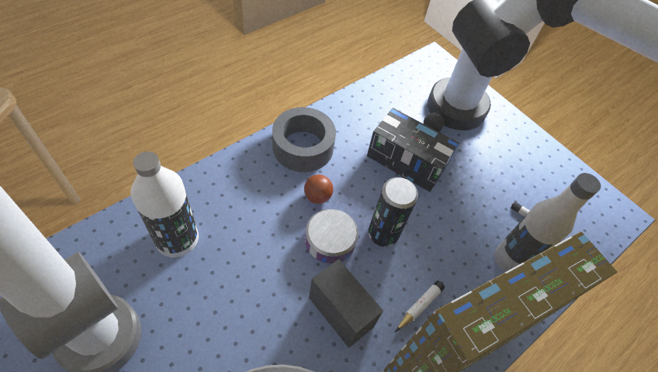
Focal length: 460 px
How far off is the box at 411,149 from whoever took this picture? 31.2 inches.
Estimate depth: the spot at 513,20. 29.7 inches.
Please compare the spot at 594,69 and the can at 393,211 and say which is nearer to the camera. The can at 393,211.
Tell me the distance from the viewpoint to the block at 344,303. 24.7 inches.
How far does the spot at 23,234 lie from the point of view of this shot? 16.5 inches.
